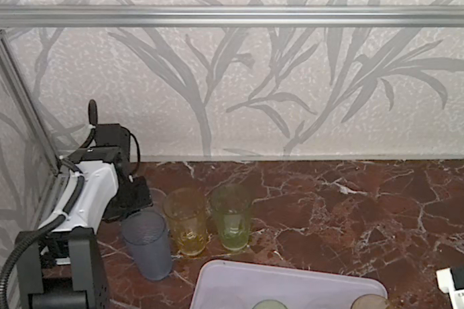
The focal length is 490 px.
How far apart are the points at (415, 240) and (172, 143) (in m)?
0.64
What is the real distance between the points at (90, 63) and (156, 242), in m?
0.44
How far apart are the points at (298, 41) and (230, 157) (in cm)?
36.1
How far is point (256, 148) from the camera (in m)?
1.26
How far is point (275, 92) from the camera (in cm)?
113.6
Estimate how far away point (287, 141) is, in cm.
124.9
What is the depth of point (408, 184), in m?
1.20
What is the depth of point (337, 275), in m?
1.03
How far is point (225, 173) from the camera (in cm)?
122.4
